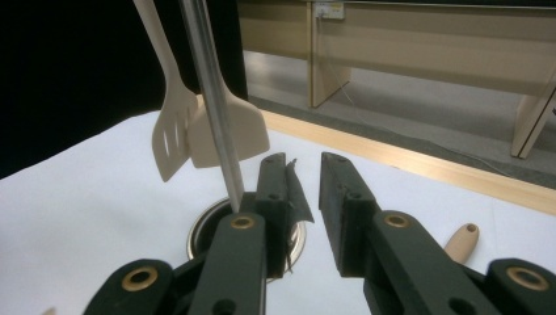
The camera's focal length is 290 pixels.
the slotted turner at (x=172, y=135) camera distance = 10.6 in
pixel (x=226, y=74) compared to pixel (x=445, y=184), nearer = pixel (x=445, y=184)
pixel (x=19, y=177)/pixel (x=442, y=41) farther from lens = pixel (x=442, y=41)
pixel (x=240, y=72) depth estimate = 59.9 in
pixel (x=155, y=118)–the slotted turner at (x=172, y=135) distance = 15.5 in
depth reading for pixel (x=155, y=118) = 24.4 in
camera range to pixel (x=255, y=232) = 2.6 in
